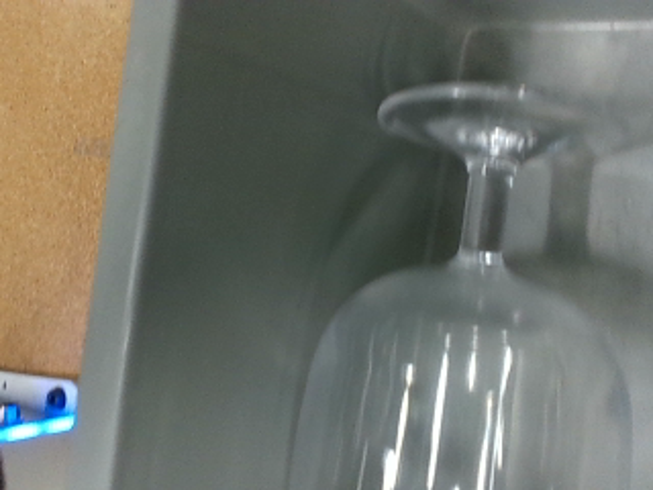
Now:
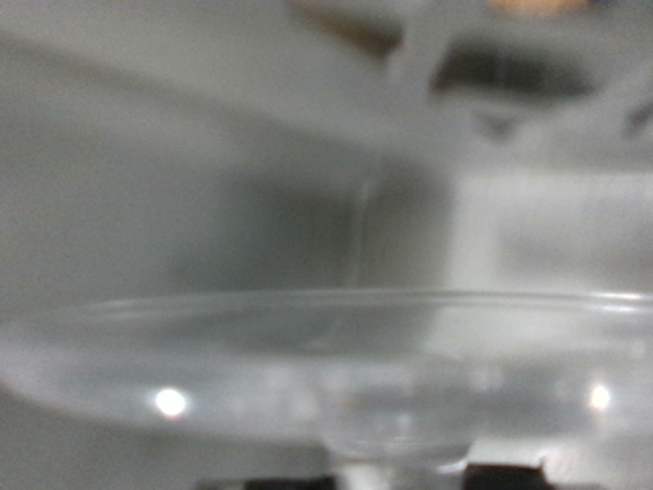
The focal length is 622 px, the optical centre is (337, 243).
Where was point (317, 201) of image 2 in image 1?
[445, 38]
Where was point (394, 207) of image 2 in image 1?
[488, 47]
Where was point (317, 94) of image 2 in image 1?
out of view
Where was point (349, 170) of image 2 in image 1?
[467, 20]
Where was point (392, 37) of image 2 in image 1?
out of view
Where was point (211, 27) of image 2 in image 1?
out of view
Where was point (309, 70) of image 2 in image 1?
out of view
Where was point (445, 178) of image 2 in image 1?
[526, 28]
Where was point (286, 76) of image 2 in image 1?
out of view
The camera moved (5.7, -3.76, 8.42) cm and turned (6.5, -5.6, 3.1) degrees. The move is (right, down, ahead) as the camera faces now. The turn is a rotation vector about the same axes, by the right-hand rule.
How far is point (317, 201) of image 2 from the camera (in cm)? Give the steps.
Match in image 1: (445, 38)
Lens distortion: small
Corrected for the turn = (445, 38) rotated by (-6.5, 5.6, -3.1) degrees = (495, 103)
Parallax in x = 495 - 317 = 178 px
Pixels from centre = 495 - 337 = 158 px
Depth = (focal length · move right - pixels from centre · move ahead) / parallax = (622 · 5.7 - 158 · 8.42) / 178 = (3545.4 - 1330.36) / 178 = 2215.04 / 178 = 12.4 cm
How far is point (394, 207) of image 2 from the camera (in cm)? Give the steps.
Match in image 1: (488, 47)
Lens distortion: small
Corrected for the turn = (488, 47) rotated by (-6.5, 5.6, -3.1) degrees = (540, 109)
Parallax in x = 540 - 394 = 146 px
Pixels from centre = 540 - 337 = 203 px
Depth = (focal length · move right - pixels from centre · move ahead) / parallax = (622 · 5.7 - 203 · 8.42) / 146 = (3545.4 - 1709.26) / 146 = 1836.14 / 146 = 12.6 cm
